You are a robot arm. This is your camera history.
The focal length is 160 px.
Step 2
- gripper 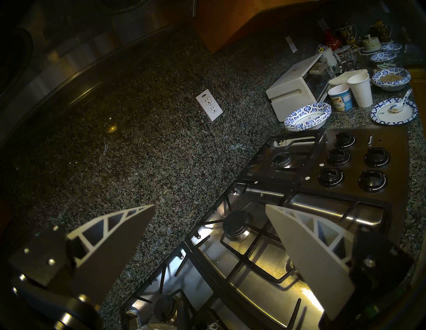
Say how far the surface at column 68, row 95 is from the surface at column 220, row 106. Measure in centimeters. 52 centimetres
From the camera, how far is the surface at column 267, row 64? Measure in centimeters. 80 centimetres
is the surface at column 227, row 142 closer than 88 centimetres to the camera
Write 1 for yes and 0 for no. 1
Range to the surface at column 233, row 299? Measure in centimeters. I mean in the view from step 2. 28 centimetres
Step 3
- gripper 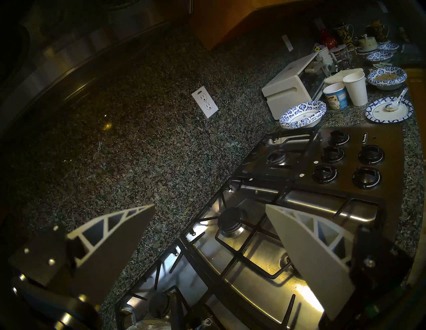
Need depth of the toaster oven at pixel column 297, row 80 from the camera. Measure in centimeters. 62 centimetres
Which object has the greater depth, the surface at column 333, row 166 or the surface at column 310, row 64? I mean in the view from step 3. The surface at column 310, row 64
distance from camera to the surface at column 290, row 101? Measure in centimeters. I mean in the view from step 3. 71 centimetres
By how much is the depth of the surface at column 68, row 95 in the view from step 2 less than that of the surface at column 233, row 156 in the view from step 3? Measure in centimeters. 34 centimetres
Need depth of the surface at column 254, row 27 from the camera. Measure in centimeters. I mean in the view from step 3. 67 centimetres
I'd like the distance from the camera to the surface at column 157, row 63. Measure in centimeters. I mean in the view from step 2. 52 centimetres
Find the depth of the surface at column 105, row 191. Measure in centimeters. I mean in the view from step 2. 46 centimetres
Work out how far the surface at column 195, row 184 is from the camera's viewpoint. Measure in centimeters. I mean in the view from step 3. 62 centimetres
